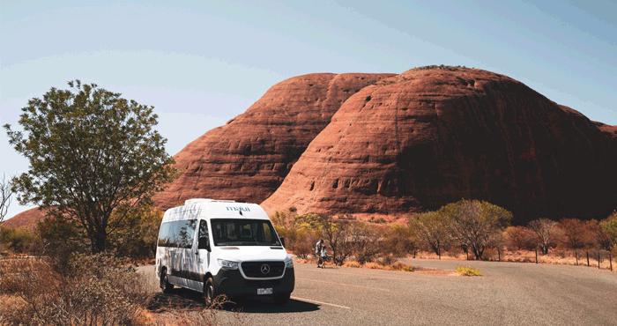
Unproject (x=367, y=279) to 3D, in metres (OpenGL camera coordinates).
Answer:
(2.44, -4.78, -18.62)

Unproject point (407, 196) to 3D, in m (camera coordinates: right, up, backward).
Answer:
(14.44, -4.81, -66.25)

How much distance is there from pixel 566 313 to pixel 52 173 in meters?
13.4

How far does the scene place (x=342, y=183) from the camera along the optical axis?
226 ft

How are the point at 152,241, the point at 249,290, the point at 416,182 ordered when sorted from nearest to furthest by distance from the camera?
the point at 249,290 < the point at 152,241 < the point at 416,182

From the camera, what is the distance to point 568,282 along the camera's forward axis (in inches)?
756

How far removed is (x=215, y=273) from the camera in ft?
35.4

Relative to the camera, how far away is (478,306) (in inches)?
462

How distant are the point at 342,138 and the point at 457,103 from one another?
19474mm

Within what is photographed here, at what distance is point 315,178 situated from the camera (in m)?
72.6

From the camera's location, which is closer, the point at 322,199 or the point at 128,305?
the point at 128,305

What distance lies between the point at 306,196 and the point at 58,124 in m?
59.1

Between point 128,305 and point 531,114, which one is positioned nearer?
point 128,305

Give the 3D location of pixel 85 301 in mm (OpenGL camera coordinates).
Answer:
(-3465, -2153, -7055)

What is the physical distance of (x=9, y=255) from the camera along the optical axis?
24.9 m

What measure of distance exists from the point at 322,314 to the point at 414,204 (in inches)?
2254

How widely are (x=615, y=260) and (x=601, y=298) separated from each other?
23.5 meters

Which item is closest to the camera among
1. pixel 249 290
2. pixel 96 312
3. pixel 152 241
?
pixel 96 312

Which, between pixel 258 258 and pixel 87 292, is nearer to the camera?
pixel 87 292

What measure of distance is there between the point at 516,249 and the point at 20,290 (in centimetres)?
4823

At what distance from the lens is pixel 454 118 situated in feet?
239

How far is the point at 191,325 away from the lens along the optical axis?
732 centimetres

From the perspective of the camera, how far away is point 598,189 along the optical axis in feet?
253
